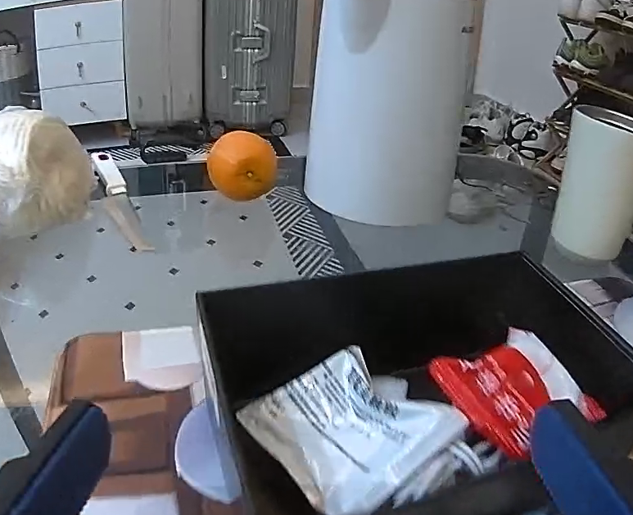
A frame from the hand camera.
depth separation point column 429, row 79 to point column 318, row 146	7 cm
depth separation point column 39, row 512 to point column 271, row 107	184 cm
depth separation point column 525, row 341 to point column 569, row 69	138 cm
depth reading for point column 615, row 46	150 cm
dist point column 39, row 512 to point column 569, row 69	196 cm
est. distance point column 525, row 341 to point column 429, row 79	24 cm
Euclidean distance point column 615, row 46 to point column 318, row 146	166 cm
